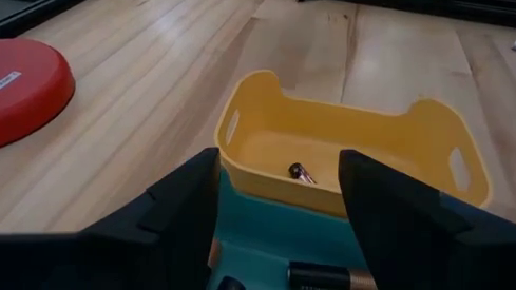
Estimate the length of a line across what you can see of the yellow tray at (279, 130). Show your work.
Actual size ≈ 15.6 cm
Opposite edges: (217, 128), (485, 175)
Size in pixels = √((485 − 217)² + (175 − 128)²) = 272 px
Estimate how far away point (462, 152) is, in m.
0.21
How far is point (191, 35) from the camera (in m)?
0.43
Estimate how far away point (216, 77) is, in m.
0.36
